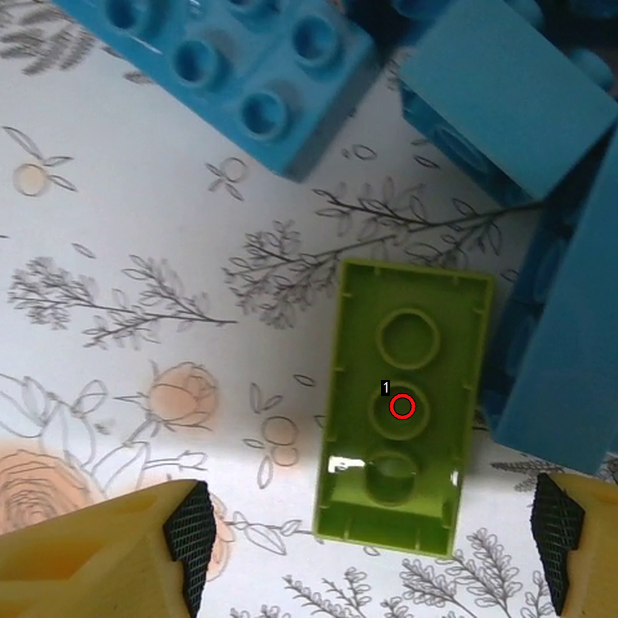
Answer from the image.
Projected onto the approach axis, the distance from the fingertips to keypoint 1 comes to 0.02 m.
